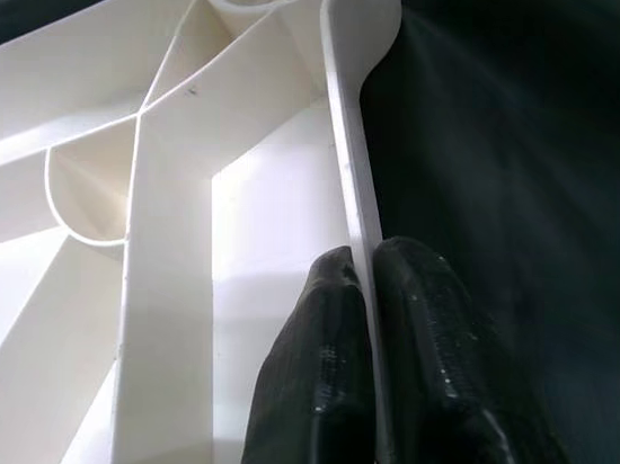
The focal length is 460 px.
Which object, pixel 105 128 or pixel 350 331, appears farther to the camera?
pixel 105 128

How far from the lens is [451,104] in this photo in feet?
0.445

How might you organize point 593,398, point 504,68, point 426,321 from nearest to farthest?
point 426,321, point 593,398, point 504,68

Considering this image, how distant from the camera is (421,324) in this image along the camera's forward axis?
0.211 feet

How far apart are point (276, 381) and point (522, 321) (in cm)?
6.2

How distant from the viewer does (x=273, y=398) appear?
6.4cm

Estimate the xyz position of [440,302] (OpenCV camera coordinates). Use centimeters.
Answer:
(1.9, 1.0, 6.6)

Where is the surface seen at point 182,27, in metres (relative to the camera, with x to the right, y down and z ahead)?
(-0.047, -0.075, 0.172)

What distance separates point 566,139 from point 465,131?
0.026 meters

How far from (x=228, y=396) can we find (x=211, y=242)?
0.164 feet

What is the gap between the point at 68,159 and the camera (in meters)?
0.167

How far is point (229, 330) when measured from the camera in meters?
0.135

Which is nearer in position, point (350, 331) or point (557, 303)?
point (350, 331)

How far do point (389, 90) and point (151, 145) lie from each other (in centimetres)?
7.5

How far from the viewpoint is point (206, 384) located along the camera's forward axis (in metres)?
0.125

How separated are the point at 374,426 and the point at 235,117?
11.7cm

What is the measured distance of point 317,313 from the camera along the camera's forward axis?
0.224 ft

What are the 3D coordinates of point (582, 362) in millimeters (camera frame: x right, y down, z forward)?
(56, 27, 92)

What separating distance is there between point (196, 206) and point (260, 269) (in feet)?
0.101

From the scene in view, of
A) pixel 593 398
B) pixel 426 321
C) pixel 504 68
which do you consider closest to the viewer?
pixel 426 321

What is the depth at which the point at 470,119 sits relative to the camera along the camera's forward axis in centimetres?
13.1

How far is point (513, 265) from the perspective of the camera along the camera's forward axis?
0.107m

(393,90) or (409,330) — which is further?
(393,90)
